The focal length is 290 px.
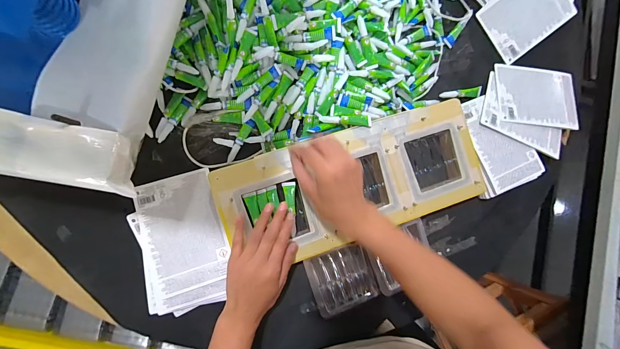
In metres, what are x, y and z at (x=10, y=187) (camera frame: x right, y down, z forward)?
(-0.414, 0.018, 0.405)

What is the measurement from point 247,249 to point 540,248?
1403mm

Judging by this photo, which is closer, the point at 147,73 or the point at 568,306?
the point at 147,73

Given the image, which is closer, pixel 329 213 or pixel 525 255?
pixel 329 213

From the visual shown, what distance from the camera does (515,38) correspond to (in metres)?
0.557

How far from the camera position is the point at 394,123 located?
477 millimetres

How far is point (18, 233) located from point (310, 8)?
0.538 meters

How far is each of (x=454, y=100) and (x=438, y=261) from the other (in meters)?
0.280

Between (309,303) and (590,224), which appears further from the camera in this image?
(590,224)

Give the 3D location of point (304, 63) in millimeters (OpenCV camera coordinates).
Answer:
(-9, -173, 458)

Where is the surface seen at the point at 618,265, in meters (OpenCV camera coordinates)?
(0.596, 0.176, 0.571)

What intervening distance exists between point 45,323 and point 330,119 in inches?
28.00

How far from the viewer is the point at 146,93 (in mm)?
320

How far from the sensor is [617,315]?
0.556m

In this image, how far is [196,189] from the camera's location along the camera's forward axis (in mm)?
448

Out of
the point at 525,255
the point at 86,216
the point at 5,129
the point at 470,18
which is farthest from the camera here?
the point at 525,255

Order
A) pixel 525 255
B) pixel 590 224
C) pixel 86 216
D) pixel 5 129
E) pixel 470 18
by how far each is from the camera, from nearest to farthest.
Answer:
1. pixel 5 129
2. pixel 86 216
3. pixel 470 18
4. pixel 590 224
5. pixel 525 255

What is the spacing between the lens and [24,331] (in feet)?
1.972

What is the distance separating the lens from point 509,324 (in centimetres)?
32.7

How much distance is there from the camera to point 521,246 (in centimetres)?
133.3

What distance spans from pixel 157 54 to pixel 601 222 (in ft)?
2.737

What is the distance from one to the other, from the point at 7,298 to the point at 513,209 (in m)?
1.016

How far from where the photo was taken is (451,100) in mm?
496
